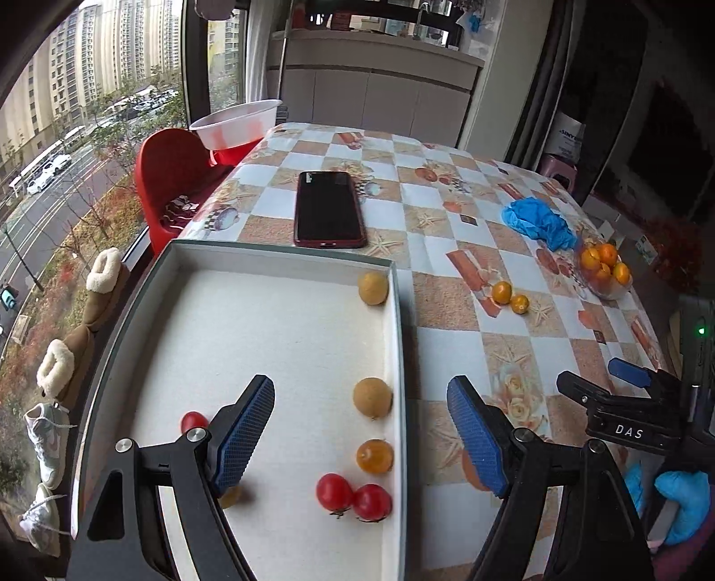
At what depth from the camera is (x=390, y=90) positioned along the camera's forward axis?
1.16 metres

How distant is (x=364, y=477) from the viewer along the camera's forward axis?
0.505ft

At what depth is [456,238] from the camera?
0.32 metres

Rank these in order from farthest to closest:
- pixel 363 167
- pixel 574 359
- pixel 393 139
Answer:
pixel 393 139
pixel 363 167
pixel 574 359

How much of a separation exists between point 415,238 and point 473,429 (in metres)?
0.26

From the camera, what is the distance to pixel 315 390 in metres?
0.19

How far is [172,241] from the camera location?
0.21m

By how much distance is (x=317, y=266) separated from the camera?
23.6 cm

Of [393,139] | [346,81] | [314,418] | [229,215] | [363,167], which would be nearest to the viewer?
[314,418]

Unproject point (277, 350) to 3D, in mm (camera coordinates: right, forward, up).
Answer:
(-63, 201, -34)

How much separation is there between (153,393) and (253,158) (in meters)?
0.39

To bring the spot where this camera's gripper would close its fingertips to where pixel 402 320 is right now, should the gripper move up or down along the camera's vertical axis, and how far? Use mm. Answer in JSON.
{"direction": "up", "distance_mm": 22}

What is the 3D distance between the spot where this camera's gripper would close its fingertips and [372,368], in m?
0.07

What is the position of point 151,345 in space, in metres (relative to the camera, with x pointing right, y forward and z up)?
(-0.175, 0.181, -0.033)

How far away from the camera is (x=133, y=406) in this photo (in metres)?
0.15

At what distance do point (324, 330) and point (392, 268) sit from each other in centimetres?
7.5

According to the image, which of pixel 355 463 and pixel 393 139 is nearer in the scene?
pixel 355 463

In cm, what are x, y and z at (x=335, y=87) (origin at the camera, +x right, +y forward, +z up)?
(-13.8, 115.4, 119.1)

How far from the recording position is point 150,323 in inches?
7.41

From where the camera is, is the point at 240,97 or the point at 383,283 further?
the point at 240,97

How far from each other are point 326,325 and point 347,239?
10.7 cm

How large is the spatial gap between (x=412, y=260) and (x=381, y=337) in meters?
0.11

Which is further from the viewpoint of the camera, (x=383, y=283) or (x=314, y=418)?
(x=383, y=283)

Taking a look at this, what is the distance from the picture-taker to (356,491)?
0.14 meters

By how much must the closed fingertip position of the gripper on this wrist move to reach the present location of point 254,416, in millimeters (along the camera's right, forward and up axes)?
(-38, -42, -5)

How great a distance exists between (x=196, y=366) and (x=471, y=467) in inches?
8.66

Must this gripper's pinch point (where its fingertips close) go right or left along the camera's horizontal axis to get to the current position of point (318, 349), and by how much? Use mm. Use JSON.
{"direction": "left", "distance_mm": 32}
